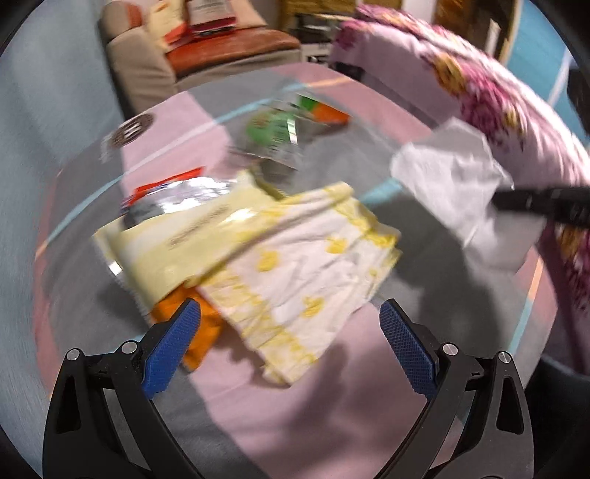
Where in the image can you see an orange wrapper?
(199,331)

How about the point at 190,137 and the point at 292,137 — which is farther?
the point at 190,137

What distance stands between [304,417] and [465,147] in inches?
9.86

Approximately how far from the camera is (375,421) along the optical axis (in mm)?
105

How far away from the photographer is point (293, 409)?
0.113m

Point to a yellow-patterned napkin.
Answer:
(305,273)

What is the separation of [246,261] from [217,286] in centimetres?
2.2

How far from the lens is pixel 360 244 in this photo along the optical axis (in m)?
0.154

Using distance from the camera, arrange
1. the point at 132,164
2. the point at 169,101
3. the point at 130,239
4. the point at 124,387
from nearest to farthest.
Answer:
the point at 124,387 → the point at 130,239 → the point at 132,164 → the point at 169,101

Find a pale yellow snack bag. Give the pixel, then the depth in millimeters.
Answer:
(184,239), 117 millimeters

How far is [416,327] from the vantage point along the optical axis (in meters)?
0.079

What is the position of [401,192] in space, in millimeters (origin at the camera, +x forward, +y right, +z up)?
(193, 107, 45)

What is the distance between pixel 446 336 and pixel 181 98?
457mm

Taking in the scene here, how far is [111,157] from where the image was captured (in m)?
0.235

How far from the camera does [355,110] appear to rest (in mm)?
258

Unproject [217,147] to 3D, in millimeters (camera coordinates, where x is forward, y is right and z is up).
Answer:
(223, -77, 100)

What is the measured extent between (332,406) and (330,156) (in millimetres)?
215

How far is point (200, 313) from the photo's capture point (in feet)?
0.353

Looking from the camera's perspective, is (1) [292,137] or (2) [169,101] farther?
(2) [169,101]

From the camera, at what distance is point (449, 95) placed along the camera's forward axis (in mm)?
369
